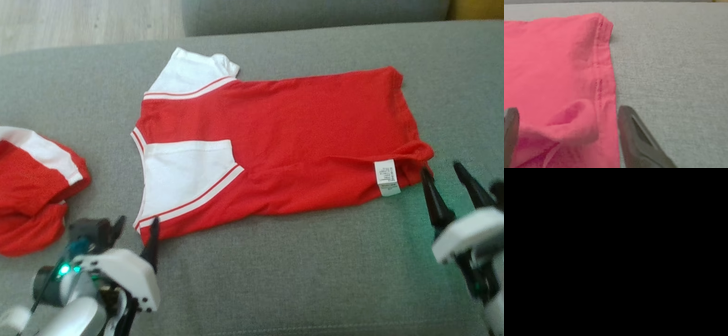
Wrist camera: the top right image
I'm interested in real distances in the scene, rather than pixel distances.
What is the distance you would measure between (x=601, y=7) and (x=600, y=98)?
7.51 inches

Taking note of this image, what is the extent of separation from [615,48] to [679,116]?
0.099 metres

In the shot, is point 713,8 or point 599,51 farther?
point 713,8

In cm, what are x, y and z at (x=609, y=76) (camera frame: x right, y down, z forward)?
(-0.6, -0.6, 21.8)

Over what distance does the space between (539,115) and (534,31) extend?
0.122m

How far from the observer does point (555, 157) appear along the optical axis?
151 mm

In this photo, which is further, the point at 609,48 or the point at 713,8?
the point at 713,8

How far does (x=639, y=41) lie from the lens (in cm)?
27.4

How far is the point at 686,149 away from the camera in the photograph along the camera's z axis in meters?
0.180

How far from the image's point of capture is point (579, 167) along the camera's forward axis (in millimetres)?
148

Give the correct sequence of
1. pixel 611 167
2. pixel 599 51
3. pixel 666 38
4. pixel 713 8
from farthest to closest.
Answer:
pixel 713 8 → pixel 666 38 → pixel 599 51 → pixel 611 167

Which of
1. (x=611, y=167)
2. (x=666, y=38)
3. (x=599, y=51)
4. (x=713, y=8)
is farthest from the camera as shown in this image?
(x=713, y=8)

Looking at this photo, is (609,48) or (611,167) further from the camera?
(609,48)

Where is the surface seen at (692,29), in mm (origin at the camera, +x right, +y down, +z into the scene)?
(84, -61, 303)

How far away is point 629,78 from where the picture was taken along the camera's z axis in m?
0.226

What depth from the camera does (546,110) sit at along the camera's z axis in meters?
0.182

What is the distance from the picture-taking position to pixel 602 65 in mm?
233

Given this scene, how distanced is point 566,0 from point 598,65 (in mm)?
341

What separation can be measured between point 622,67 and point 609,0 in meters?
0.334

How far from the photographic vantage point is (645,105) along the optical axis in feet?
0.671

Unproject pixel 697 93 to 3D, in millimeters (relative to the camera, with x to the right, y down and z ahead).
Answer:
(66, 8, 221)

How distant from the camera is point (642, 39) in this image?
27.6 centimetres

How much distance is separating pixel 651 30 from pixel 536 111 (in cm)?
17.3
